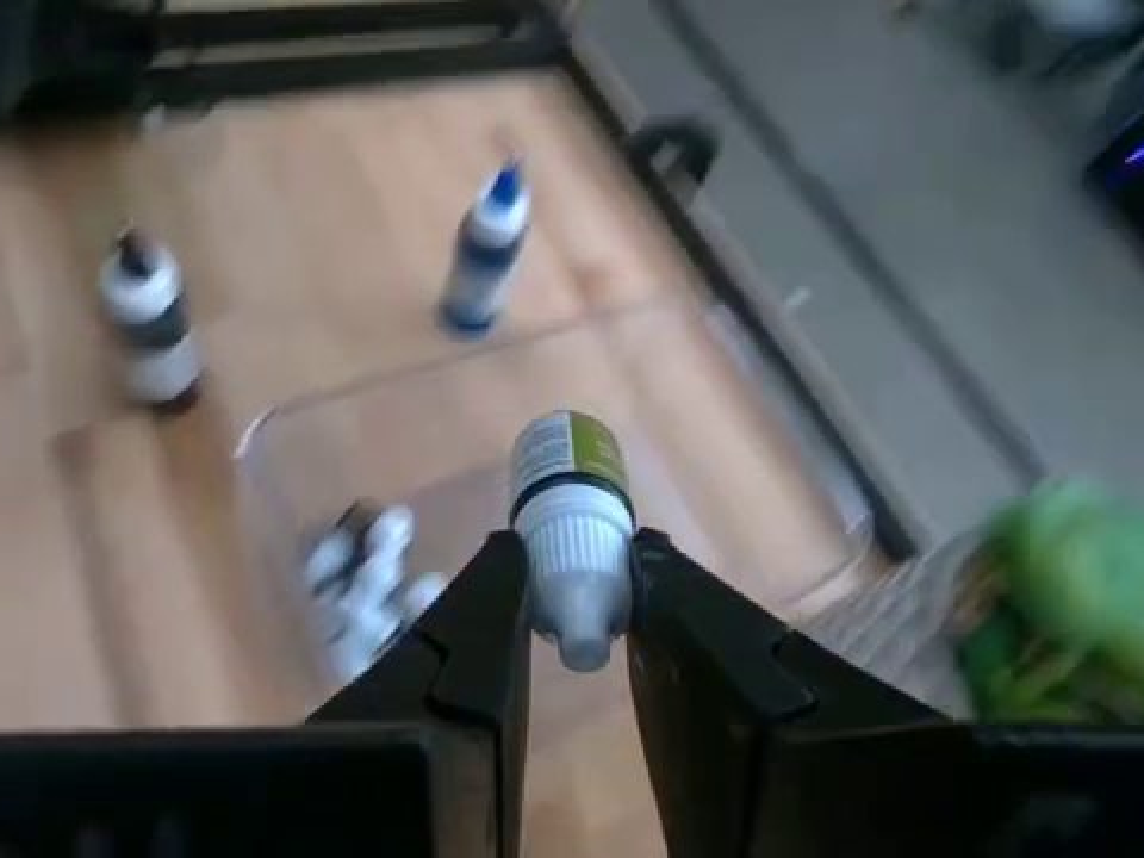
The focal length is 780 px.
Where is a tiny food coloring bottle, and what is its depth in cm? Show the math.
Position in the image: (566, 487)
Endpoints: (523, 541), (630, 541)
Span in pixels = 630 − 523 = 107 px
True span ≈ 1.4 cm
Depth = focal length × true span ÷ span in pixels = 780 × 1.4 ÷ 107 = 10.2 cm
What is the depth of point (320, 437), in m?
0.413
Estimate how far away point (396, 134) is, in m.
0.541
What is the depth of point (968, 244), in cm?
210.8
